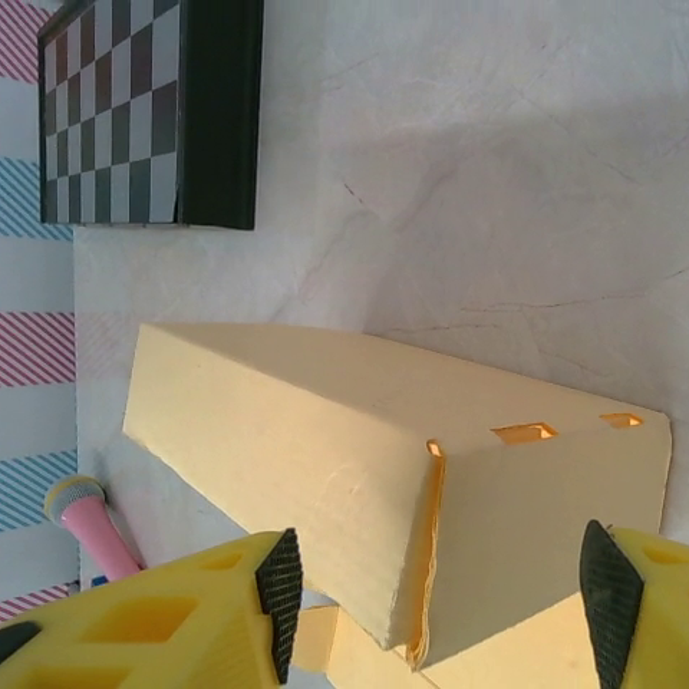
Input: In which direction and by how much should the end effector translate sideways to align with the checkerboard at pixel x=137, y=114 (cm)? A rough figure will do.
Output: 19 left
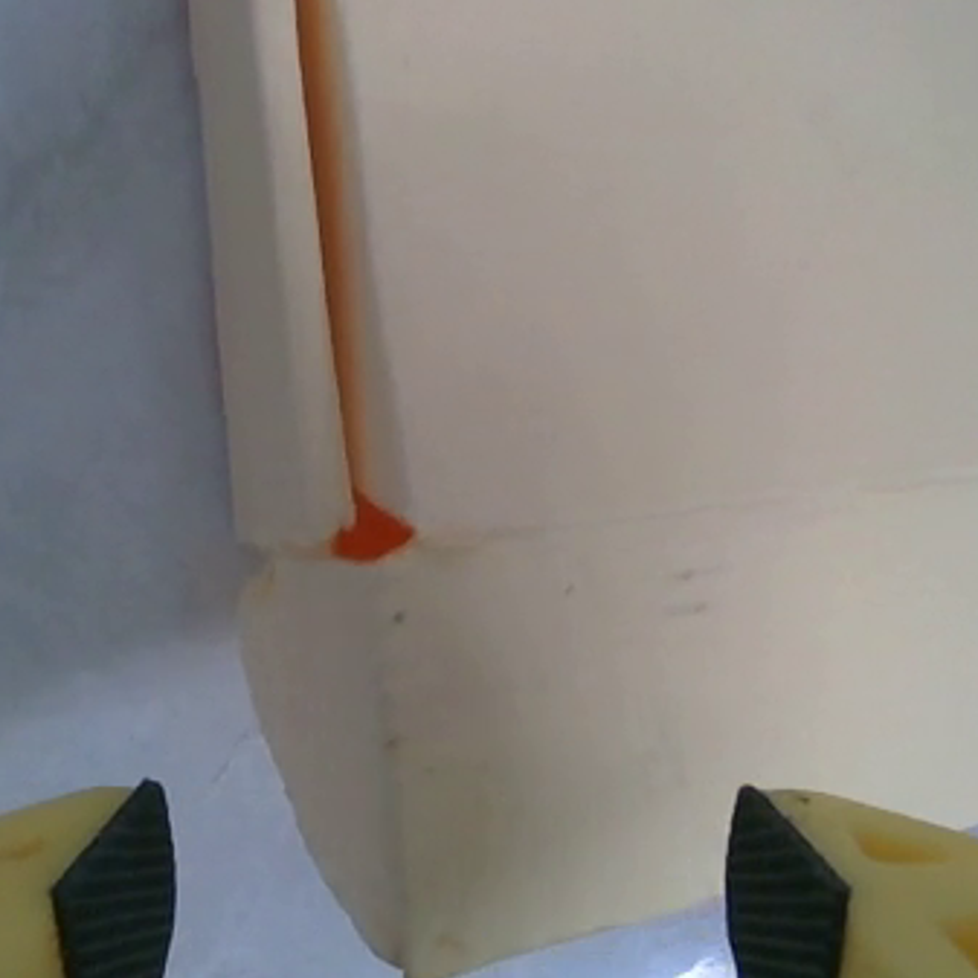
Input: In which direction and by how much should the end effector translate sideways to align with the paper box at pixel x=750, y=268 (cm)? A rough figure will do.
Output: 3 right
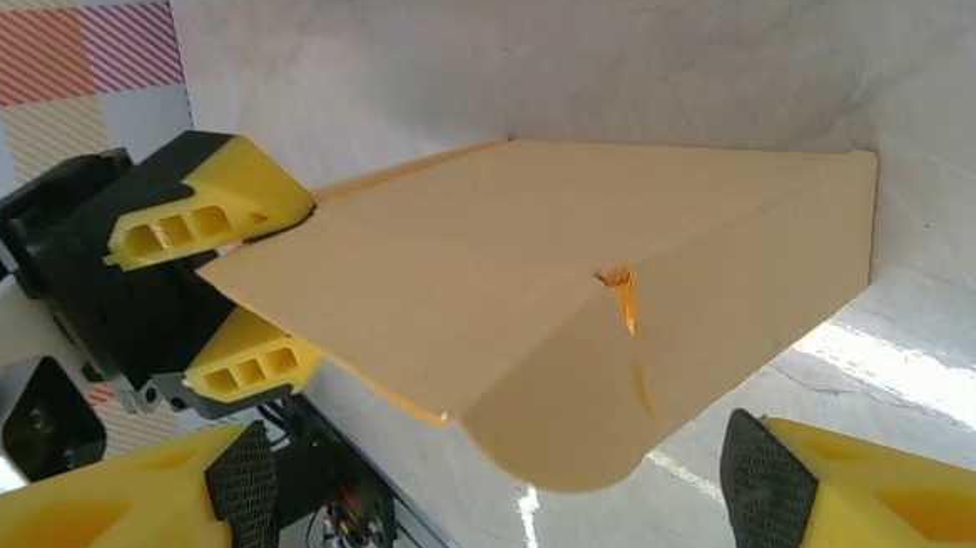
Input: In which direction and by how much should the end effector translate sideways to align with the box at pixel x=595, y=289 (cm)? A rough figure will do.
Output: 2 right
